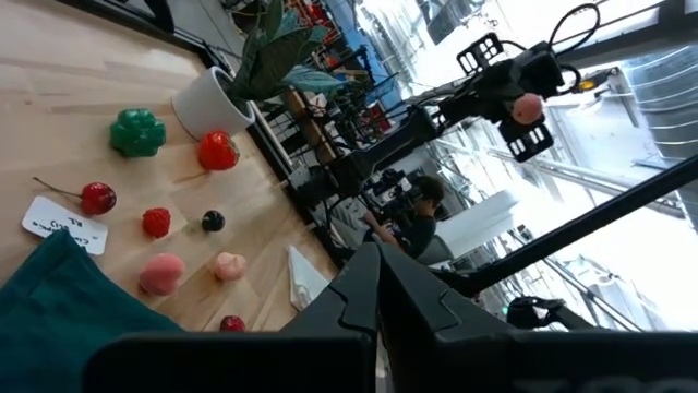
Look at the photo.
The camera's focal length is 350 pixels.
Q: Sliding the red cherry seen at (x=98, y=197) straight sideways out of the frame, which way is the shorter trip, right or left?
A: left
Q: Horizontally speaking, is the white tag seen at (x=49, y=217) between the small red tomato seen at (x=219, y=153) and the left edge of the image?
A: yes
Q: To focus on the red cherry seen at (x=98, y=197) instead of the small red tomato seen at (x=219, y=153), should a photographer set the lens farther or nearer?
A: nearer
Q: Under the convention that brightness falls off with distance from the lens in a depth image, which object shows up more brightly, the small red tomato seen at (x=219, y=153) or the red cherry seen at (x=98, y=197)?
A: the red cherry
Q: If the gripper shifted slightly right, as seen from its camera, would its distance to the small red tomato seen at (x=219, y=153) become larger or smaller?
A: larger
